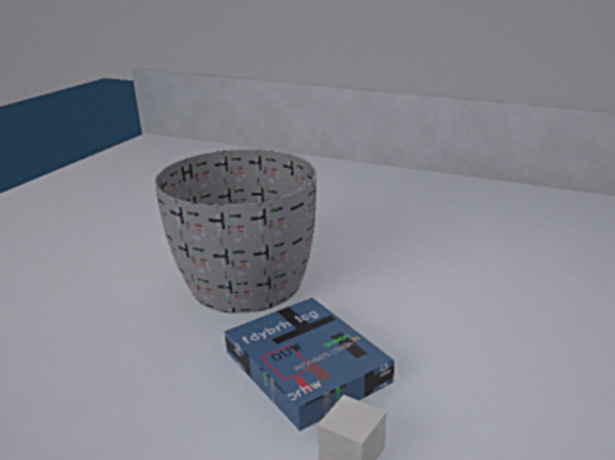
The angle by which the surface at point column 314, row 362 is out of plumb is 90 deg.
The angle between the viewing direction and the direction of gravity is 64 deg.
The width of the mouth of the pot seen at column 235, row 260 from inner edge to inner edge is 8 in.
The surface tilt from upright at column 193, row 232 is 3 deg.
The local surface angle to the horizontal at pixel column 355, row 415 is 0 deg.
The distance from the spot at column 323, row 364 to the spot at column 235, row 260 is 7 in.
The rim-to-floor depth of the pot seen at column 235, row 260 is 7 in.
